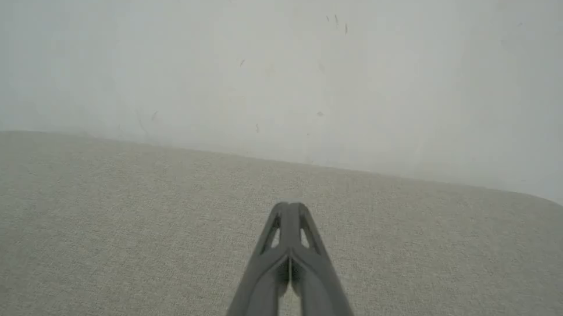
The camera's distance to the point at column 142, row 56 comes out to 55.8cm.
From where the picture was taken, the point at column 146, row 61 is about 56.1cm away.
Out of the point at column 192, row 60 and the point at column 296, row 7, closest to the camera is the point at column 296, row 7.
The camera is separated from the point at column 387, row 44 by 47.3cm.
The estimated depth of the point at column 211, row 70 from the camera is 54.9cm.
The distance between the lens and the point at column 24, row 236 is 28.2cm.
